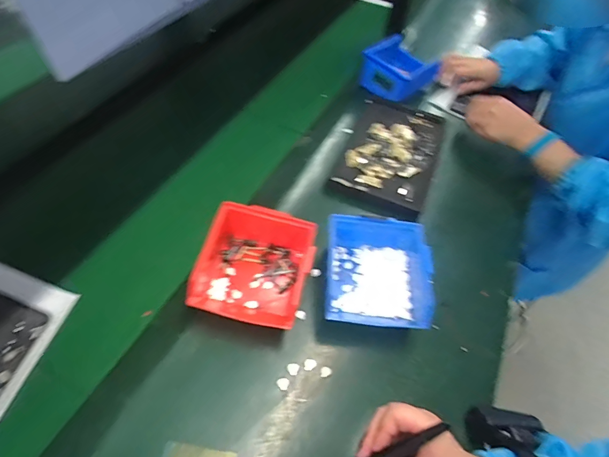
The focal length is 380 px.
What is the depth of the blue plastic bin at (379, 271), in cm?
48.3
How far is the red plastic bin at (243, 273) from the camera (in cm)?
47.4
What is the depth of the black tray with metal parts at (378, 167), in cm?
64.6
